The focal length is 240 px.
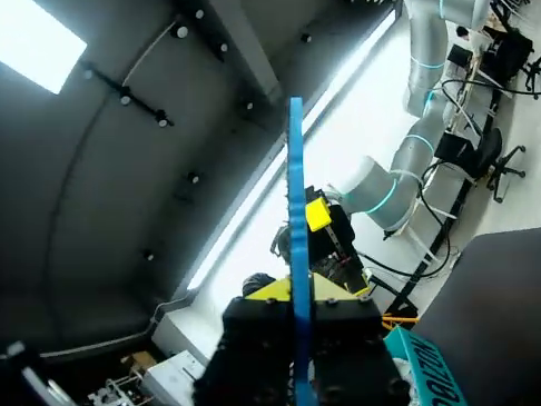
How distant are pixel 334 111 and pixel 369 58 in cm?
126.6

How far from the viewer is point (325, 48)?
318.1cm

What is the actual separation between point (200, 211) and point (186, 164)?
31.23 inches

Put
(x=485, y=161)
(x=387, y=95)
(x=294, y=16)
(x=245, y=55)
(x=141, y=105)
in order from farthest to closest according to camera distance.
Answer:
(x=387, y=95)
(x=294, y=16)
(x=245, y=55)
(x=141, y=105)
(x=485, y=161)

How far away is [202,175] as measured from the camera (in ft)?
11.410

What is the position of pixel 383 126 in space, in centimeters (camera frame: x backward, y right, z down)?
(-293.0, 158.9, -109.5)

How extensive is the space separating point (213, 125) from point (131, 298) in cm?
300.3

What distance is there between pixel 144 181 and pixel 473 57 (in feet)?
16.586

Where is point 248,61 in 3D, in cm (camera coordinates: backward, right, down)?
(-237.0, -29.6, -163.1)

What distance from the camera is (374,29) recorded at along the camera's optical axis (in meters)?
2.829

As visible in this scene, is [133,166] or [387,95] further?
[387,95]

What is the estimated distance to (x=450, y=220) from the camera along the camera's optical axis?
2.495 m

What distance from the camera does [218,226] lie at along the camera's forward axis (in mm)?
3235

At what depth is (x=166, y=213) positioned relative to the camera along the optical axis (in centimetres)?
325.5

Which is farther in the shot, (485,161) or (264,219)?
(264,219)

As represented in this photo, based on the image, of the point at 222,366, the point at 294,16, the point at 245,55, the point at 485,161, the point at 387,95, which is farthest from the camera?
the point at 387,95

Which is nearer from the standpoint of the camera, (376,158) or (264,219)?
(376,158)

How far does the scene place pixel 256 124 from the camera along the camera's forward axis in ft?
11.128

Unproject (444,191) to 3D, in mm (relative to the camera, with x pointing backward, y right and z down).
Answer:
(-2577, 2379, -130)

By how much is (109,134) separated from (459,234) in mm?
4058

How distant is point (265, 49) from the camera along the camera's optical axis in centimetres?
272.0

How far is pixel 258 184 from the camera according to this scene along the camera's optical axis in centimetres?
313.7

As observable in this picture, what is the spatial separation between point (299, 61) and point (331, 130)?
1.285m
